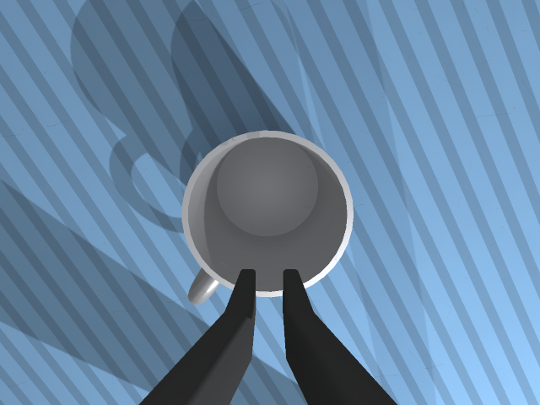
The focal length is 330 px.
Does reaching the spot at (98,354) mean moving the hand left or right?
Left
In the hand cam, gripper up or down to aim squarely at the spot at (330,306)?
Down
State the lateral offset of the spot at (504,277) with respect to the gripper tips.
Right: 0.193 m
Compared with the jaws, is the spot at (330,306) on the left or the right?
Right
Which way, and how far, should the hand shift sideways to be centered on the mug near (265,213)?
Left: 0.003 m
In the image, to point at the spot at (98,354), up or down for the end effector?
Down
